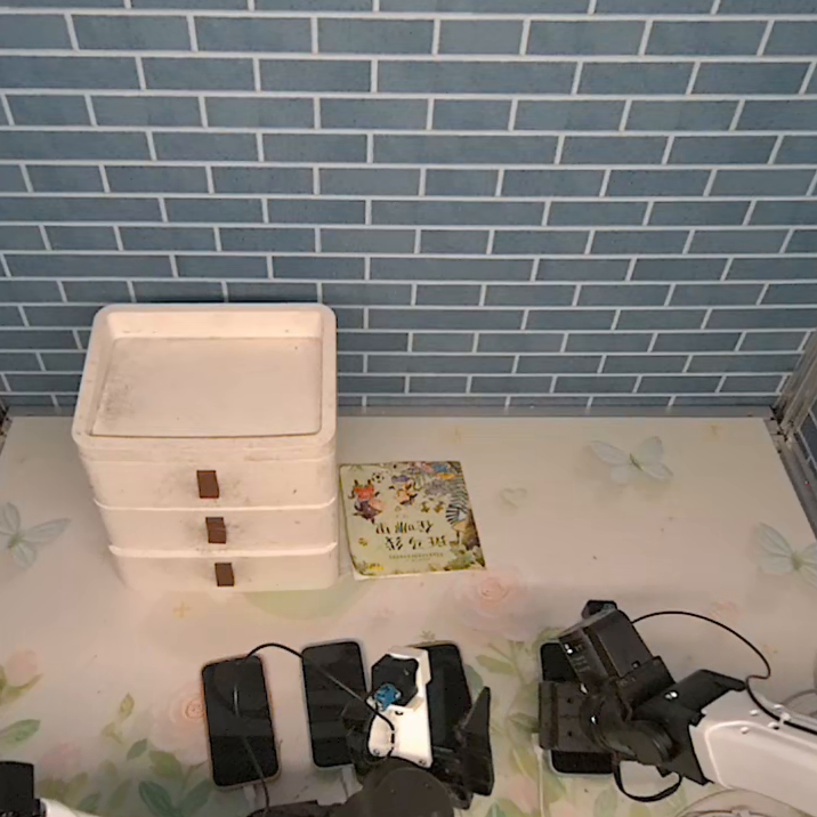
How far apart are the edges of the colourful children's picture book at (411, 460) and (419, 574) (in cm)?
17.6
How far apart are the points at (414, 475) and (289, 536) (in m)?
0.26
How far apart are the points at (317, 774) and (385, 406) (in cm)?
57.4
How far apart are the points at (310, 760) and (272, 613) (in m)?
0.19
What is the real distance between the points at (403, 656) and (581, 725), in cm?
25.7
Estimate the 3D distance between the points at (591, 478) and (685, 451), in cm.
15.4
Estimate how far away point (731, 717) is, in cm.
61.2
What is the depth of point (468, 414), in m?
1.26
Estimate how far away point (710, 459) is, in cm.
120.1
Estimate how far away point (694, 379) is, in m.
1.23
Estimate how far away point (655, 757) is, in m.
0.65
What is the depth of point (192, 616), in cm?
101.1
